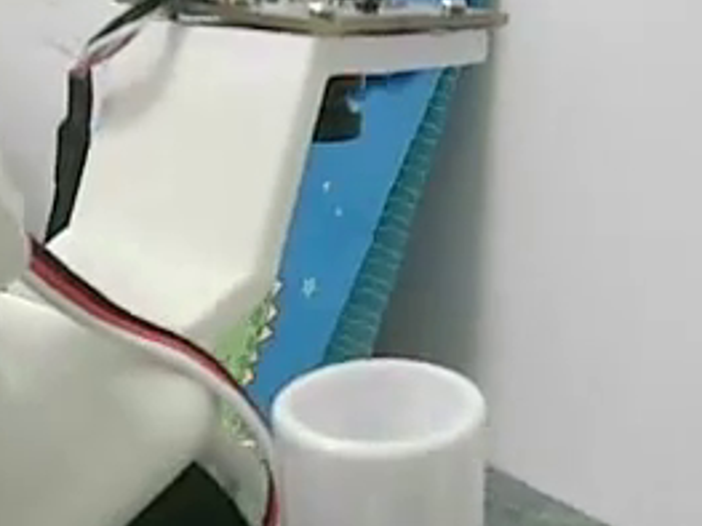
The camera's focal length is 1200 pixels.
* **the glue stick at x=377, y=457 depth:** 4.4 in
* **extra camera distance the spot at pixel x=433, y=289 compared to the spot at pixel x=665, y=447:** 3.1 in
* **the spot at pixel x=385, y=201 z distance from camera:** 20.0 in
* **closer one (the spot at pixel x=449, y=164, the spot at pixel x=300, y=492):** the spot at pixel x=300, y=492
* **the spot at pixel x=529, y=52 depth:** 19.7 in
